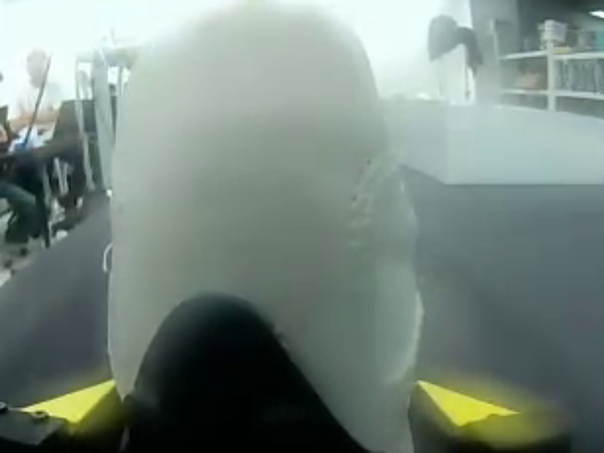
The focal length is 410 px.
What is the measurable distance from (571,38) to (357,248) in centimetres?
449.3

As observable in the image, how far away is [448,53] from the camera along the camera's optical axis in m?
4.363

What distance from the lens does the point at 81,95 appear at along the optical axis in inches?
73.52

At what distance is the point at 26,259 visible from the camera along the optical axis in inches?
89.36

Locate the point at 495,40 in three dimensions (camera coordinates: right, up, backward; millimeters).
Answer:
(2365, 2259, -4276)

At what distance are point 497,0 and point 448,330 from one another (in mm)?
5366

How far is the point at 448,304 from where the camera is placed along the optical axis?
0.203 metres

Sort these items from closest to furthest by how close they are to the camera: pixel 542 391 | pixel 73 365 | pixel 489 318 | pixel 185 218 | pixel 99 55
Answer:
pixel 185 218, pixel 542 391, pixel 73 365, pixel 489 318, pixel 99 55

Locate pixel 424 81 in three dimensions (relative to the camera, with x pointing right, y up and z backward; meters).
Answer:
(1.442, 1.693, -4.493)

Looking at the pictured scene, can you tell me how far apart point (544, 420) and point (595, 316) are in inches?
5.75

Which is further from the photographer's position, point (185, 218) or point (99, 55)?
point (99, 55)

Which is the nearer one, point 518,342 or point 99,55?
point 518,342

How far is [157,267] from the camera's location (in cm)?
7.1

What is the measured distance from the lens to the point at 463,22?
13.929ft

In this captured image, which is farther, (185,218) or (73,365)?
(73,365)

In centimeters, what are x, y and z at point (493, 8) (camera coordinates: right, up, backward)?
(235.7, 264.7, -415.6)

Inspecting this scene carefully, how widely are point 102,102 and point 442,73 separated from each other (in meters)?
3.862

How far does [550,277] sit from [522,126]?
31.9 centimetres

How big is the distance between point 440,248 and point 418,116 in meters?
0.334

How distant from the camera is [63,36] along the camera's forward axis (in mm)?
3652

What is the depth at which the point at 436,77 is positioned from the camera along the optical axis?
14.650ft

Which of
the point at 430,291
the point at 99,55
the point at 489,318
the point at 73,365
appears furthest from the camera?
the point at 99,55

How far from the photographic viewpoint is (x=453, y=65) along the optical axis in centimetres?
440.6
